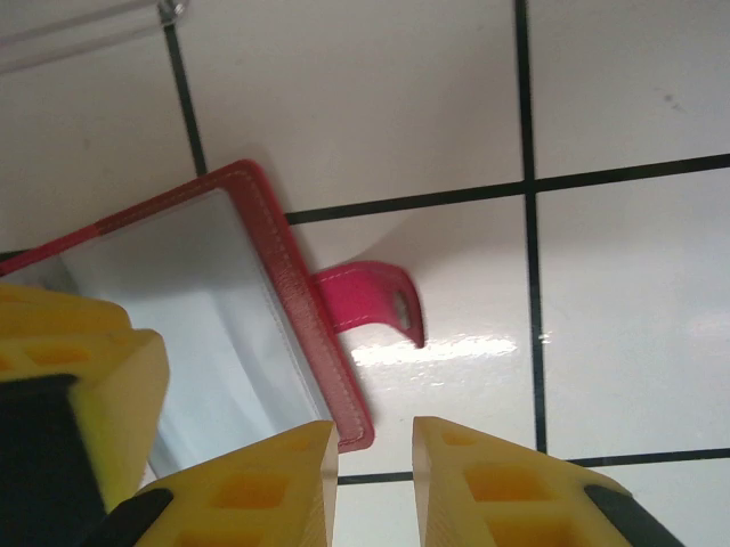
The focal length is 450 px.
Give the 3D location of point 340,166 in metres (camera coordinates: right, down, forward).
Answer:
(-0.007, -0.034, 0.138)

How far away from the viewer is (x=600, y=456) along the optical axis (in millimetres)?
159

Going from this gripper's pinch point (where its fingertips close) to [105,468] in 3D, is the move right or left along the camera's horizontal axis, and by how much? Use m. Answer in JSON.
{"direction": "left", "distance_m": 0.051}

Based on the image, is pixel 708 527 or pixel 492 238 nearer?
pixel 492 238

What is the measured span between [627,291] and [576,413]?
46 millimetres

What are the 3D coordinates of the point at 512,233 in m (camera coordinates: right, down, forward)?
(0.046, -0.014, 0.139)

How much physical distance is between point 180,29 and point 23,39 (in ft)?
0.160

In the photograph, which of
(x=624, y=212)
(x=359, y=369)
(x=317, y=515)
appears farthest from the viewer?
(x=359, y=369)

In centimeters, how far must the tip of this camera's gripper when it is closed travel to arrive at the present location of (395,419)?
7.0

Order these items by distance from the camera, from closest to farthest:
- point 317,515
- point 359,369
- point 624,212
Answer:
point 317,515
point 624,212
point 359,369

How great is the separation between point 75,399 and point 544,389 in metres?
0.136

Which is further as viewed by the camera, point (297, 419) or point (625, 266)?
point (297, 419)

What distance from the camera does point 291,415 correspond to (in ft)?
0.535

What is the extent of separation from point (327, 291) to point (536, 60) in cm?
9.2

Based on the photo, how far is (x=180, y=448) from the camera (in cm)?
16.9

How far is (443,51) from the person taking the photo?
12.7 centimetres

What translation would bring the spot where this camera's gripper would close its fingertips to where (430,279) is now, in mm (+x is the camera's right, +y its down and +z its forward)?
(19, -34, 52)

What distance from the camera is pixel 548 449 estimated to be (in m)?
0.159

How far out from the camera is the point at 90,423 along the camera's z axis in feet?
0.261

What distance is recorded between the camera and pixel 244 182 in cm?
14.0

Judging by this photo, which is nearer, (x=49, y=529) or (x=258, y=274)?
(x=49, y=529)

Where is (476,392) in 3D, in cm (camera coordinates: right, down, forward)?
(3.9, 3.9, 15.5)

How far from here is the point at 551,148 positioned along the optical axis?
0.132 meters

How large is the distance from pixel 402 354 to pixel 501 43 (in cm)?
9.9

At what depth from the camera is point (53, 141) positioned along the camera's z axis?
14.2 centimetres

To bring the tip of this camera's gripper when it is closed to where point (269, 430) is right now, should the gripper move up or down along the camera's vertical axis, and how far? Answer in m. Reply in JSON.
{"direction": "down", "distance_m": 0.021}

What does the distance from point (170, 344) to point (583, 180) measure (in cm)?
14.6
